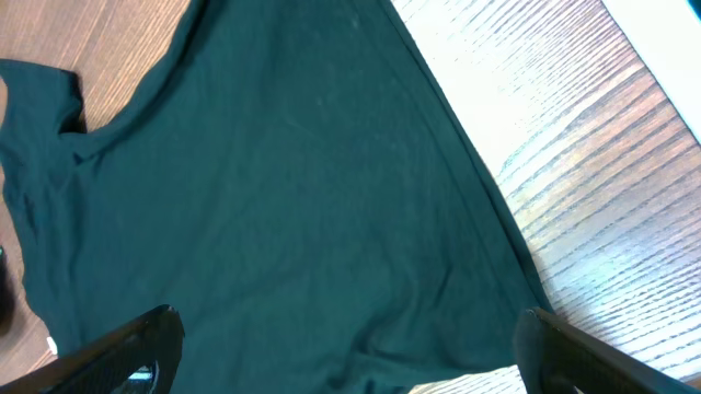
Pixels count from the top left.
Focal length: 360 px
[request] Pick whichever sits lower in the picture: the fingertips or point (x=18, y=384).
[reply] Point (x=18, y=384).
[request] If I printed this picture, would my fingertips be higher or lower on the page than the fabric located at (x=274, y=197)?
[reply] Lower.
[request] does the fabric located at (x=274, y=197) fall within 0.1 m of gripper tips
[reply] No.
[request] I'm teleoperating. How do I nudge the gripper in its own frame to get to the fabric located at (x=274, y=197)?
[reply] 0.069 m to the left; 0.067 m down; 0.227 m forward.
